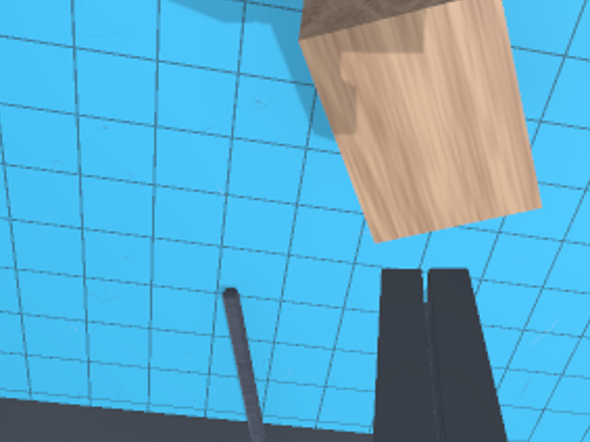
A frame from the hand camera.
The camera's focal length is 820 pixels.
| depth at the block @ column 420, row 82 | 14.9 centimeters. |
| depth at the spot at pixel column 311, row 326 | 24.3 centimeters. |
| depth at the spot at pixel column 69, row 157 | 20.8 centimeters. |
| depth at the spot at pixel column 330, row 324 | 24.2 centimeters. |
